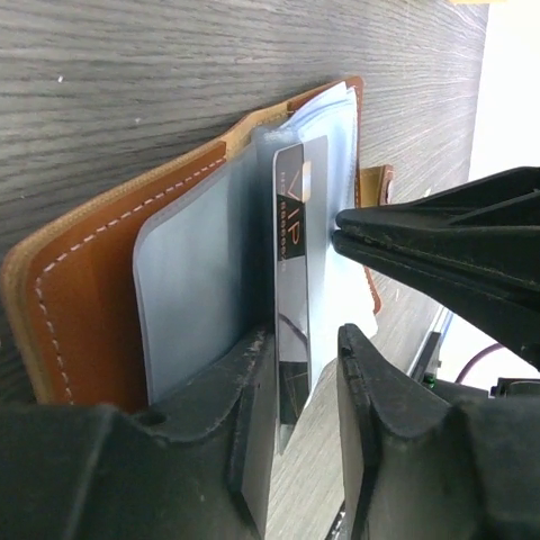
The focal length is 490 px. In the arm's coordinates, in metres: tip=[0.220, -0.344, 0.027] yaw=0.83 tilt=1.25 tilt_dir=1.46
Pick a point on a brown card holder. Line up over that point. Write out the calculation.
Brown card holder: pixel (79, 305)
Going straight down, the gripper lands at: (305, 331)
Offset right in the image: about -0.072 m
Offset up in the image: about 0.031 m
Image right, in the arm's axes = (cos(yaw), sin(yaw)) = (cos(0.83), sin(0.83)) = (0.675, 0.738)
Image up, in the arm's axes = (-sin(yaw), cos(yaw)) = (-0.738, 0.675)
Move = offset right * image right + offset up * image up = -0.072 * (0.675, 0.738) + 0.031 * (-0.738, 0.675) = (-0.071, -0.032) m
Goal = tip + move = (0.220, -0.344) + (-0.071, -0.032) = (0.149, -0.376) m
Distance to move = sqrt((-0.071)^2 + (-0.032)^2) = 0.078 m
Lined up already (within 0.02 m)? 0.078 >= 0.02, so no
